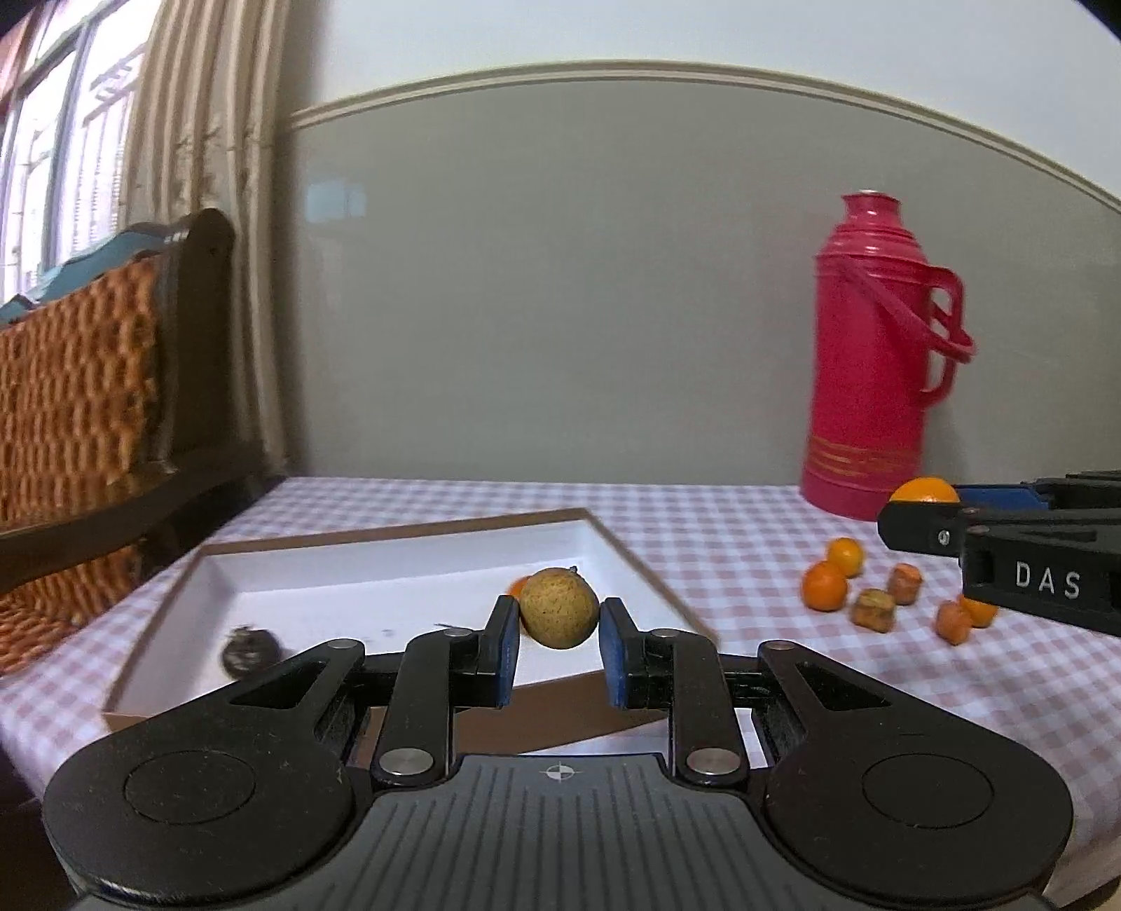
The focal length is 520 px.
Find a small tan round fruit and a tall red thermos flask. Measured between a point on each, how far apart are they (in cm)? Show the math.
Small tan round fruit: pixel (558, 602), depth ≈ 14.2 cm
Tall red thermos flask: pixel (877, 336), depth ≈ 46.1 cm
Offset in the image plane ≈ 38.1 cm
Depth offset = 46.1 - 14.2 = 31.9 cm
Straight-line distance = sqrt(offset in the image plane^2 + depth offset^2) = sqrt(38.1^2 + 31.9^2) = 49.7 cm
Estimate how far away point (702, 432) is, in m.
0.662
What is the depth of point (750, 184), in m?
0.559
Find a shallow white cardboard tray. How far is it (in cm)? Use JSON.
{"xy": [383, 586], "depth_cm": 39.8}
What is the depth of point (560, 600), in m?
0.143
